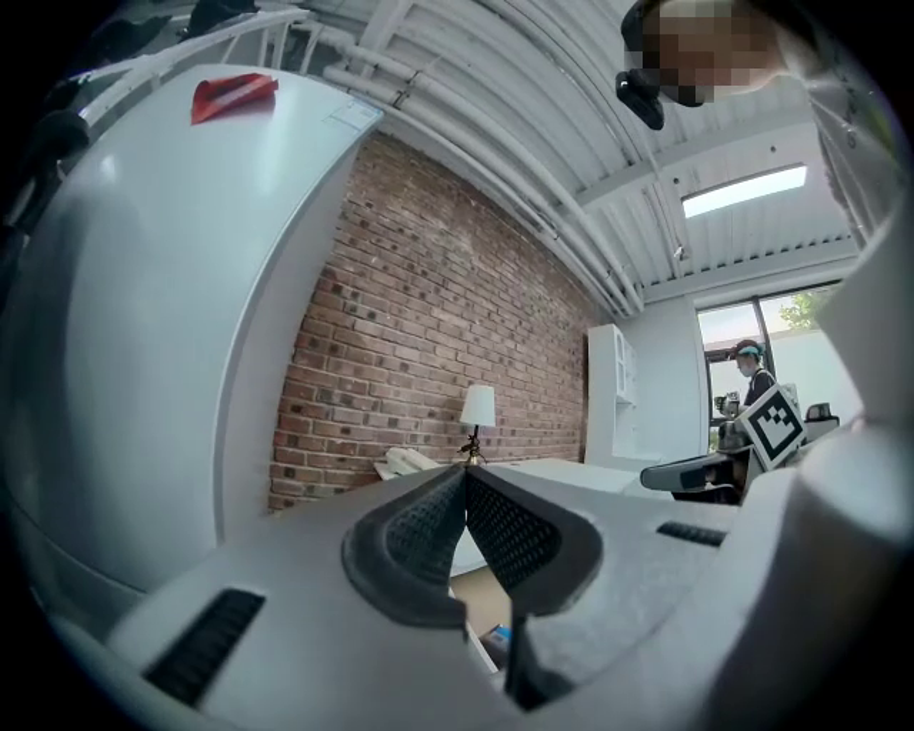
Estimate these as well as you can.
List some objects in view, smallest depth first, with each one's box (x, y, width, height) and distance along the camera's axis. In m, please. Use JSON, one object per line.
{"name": "white table lamp", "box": [460, 384, 36, 80], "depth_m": 0.886}
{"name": "white cabinet", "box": [586, 324, 52, 143], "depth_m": 1.480}

